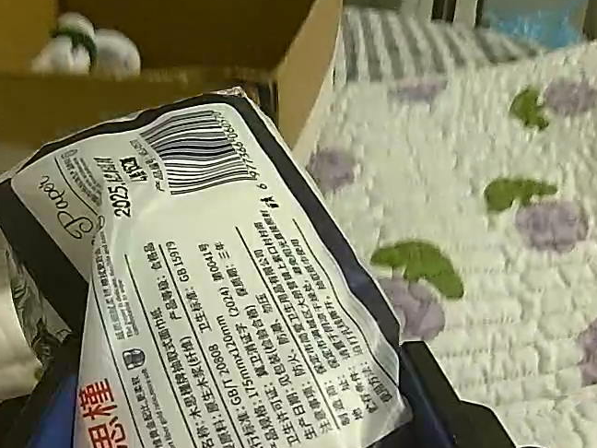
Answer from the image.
Q: distance from camera to the barcode near 193,144? Report lengths in inches. Number only.
A: 5.5
Q: Jaw opening for the barcode near 193,144? Report lengths in inches. Number only.
A: 0.7
